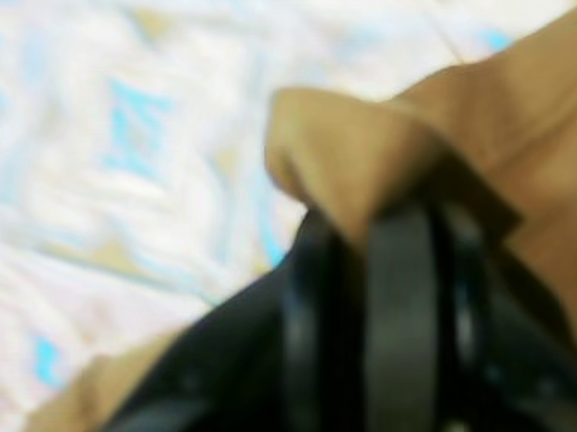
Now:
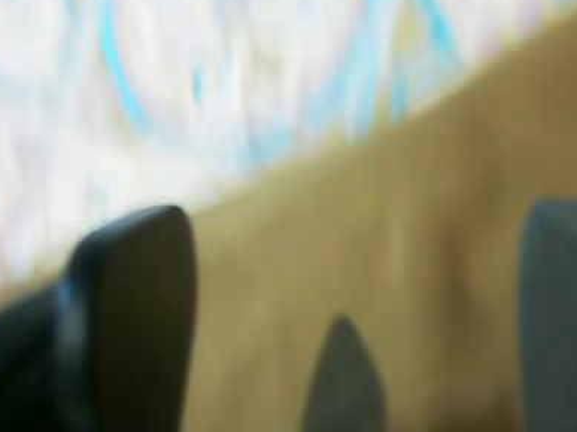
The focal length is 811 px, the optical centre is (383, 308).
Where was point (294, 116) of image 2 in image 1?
hidden
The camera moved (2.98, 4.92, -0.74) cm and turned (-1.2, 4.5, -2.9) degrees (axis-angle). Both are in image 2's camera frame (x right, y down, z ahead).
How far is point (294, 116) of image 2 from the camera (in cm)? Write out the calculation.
In image 1: hidden, so can't triangulate
Estimated depth ≈ 21.6 cm
